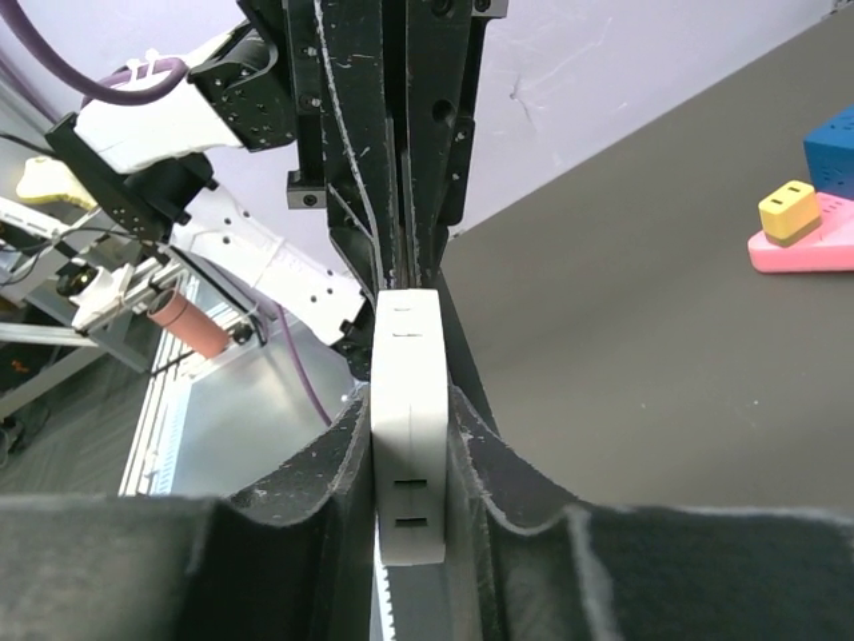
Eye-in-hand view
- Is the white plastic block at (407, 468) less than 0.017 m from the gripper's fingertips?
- Nope
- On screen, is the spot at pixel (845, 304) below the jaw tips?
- Nope
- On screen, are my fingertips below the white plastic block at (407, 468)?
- Nope
